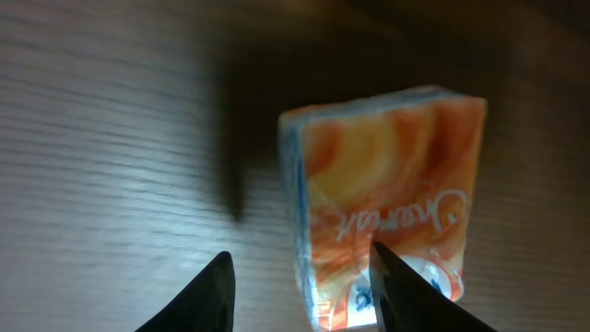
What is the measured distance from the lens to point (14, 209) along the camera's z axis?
94mm

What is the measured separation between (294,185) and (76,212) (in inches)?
2.86

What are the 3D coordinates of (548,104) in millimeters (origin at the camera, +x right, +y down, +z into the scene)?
(97, -23, 112)

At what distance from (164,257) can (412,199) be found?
90 mm

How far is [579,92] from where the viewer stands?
11.2cm

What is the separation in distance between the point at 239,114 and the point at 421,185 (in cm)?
6.3

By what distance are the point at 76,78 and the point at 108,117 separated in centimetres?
1.3

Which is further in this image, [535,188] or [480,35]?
[535,188]

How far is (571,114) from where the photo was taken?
11.5cm

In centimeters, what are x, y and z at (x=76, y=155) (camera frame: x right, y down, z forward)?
(-6.7, -0.3, 9.2)

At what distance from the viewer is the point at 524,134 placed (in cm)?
11.4

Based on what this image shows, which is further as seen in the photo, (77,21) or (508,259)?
(508,259)

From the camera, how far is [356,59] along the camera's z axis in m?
0.096

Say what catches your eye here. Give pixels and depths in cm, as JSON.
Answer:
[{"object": "orange packet", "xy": [387, 175], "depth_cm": 9.3}]

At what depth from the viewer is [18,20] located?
0.257 feet

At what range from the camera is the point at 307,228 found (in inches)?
3.70

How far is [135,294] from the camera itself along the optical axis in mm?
112

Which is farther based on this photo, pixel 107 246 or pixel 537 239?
pixel 537 239
